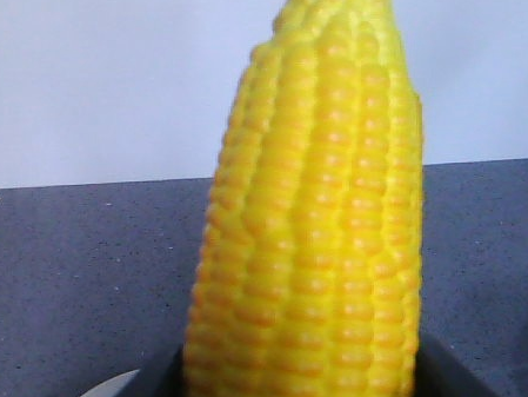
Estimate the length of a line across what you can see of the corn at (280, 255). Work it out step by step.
Real size ~ 4.1 cm
Edge pixels: (202, 253), (419, 261)
Size in the image = sqrt((419 - 202)**2 + (261 - 253)**2) = 217 px
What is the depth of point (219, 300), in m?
0.10
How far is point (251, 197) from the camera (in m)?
0.10
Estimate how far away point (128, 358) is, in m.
0.50
